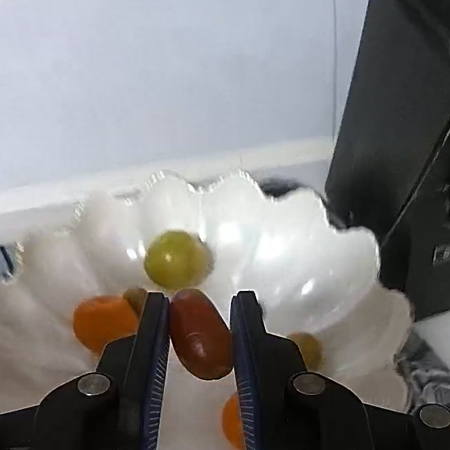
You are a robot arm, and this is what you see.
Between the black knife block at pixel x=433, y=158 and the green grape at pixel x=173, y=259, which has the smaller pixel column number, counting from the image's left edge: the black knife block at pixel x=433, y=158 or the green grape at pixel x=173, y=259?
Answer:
The green grape
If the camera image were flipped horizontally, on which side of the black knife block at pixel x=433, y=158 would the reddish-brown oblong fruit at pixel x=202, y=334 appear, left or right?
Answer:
Right
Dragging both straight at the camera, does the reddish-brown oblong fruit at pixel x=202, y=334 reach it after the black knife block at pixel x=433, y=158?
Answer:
No
